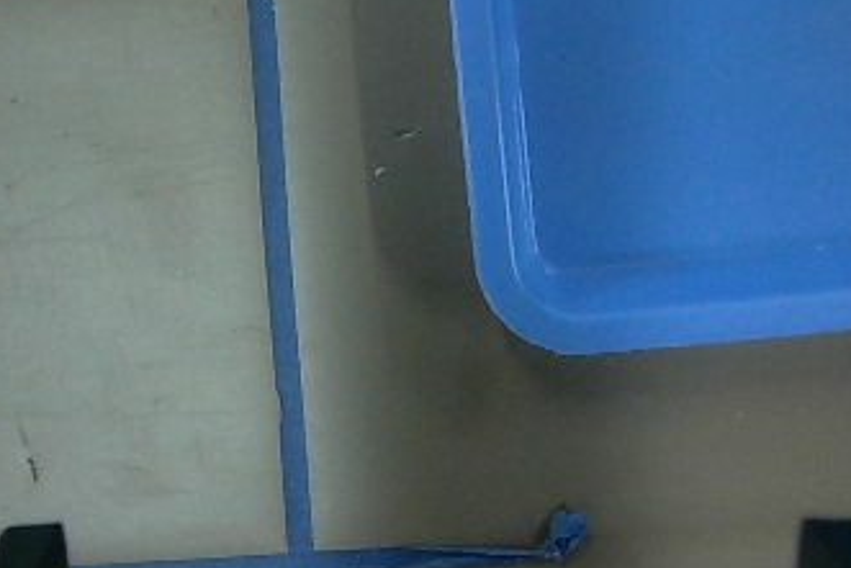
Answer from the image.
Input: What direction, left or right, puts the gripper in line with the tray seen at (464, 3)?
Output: The tray seen at (464, 3)? right.
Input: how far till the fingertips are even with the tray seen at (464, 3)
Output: 263 millimetres from the fingertips.
